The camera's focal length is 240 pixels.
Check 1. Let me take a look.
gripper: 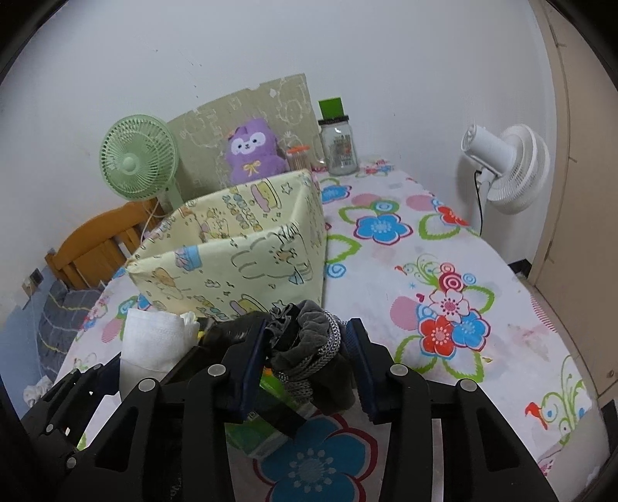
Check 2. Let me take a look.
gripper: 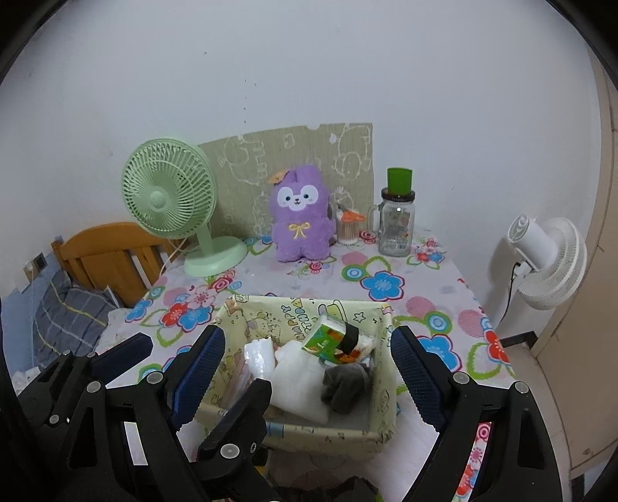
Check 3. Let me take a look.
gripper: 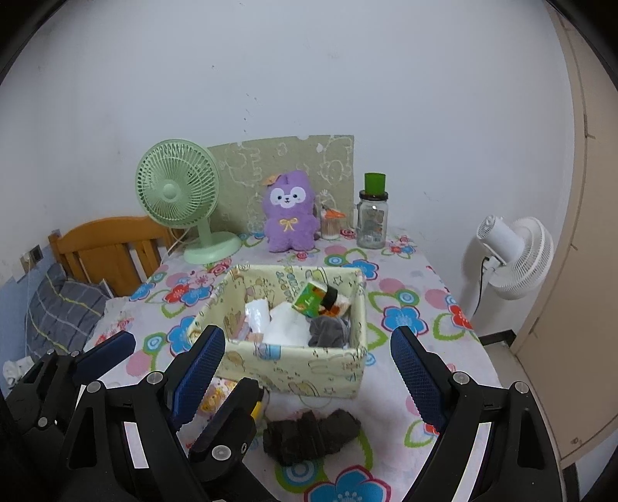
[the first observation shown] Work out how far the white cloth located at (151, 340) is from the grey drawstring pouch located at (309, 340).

8.8 cm

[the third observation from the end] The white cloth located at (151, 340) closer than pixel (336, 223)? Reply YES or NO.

YES

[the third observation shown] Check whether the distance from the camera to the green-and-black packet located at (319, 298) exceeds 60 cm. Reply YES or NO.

NO

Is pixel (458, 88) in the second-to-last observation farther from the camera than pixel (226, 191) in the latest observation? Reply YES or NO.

NO

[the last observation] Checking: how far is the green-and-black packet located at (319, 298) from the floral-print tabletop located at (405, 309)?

17.1 cm

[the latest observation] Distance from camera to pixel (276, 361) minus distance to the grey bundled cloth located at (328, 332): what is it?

-6.3 cm

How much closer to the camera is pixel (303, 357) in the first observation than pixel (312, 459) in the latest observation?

9.4 cm

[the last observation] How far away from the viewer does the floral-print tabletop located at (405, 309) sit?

38.3 cm

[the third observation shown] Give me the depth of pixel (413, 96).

49.1 cm

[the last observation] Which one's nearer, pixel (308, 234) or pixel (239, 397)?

pixel (239, 397)

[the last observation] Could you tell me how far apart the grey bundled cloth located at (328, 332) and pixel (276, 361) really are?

8.6 cm

